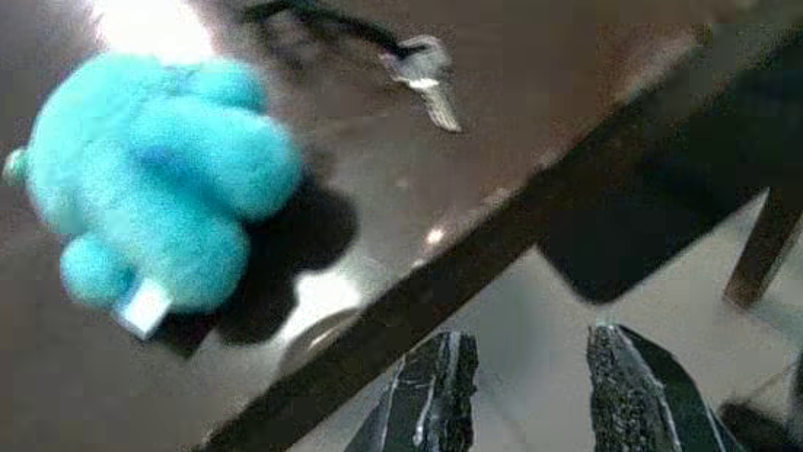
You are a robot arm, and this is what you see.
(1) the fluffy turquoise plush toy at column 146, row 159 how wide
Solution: Looks like 7.5 cm.
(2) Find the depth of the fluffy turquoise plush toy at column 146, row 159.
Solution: 16.8 cm from the camera.
